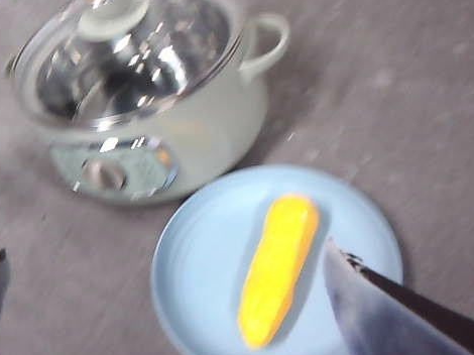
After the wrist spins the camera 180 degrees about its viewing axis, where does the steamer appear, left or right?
right

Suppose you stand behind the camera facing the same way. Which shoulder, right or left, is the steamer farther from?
right

